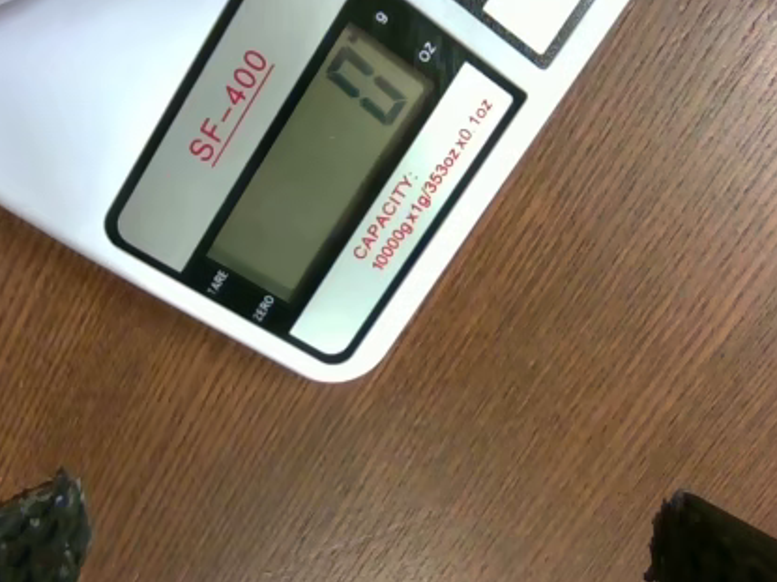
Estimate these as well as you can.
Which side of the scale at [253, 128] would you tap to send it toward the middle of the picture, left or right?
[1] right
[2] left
[2]
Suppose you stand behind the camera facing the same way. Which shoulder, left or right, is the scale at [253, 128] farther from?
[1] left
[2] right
[2]
